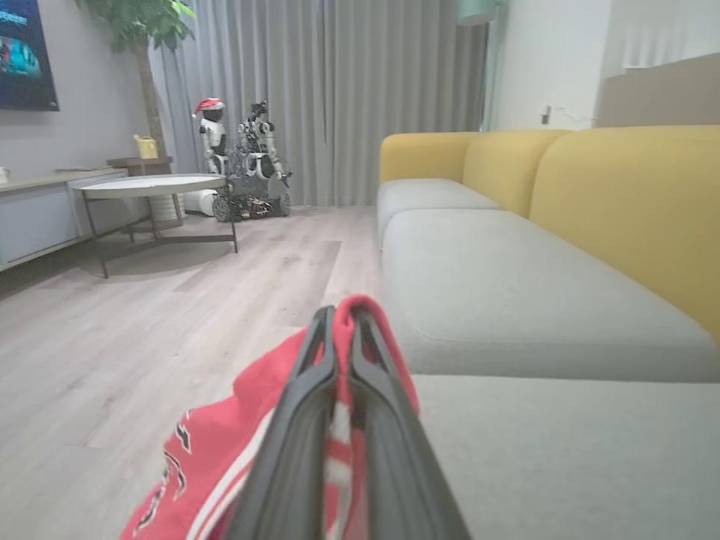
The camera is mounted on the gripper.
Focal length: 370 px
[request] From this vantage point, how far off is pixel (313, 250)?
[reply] about 232.7 centimeters
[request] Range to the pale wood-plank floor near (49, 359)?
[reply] about 113.7 centimeters
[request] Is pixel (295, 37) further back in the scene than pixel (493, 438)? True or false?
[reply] true
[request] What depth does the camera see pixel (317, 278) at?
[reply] about 183.1 centimeters
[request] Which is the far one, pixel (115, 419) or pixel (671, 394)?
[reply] pixel (115, 419)
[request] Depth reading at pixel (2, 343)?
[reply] about 123.5 centimeters
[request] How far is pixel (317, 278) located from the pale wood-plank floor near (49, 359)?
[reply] about 111.2 centimeters
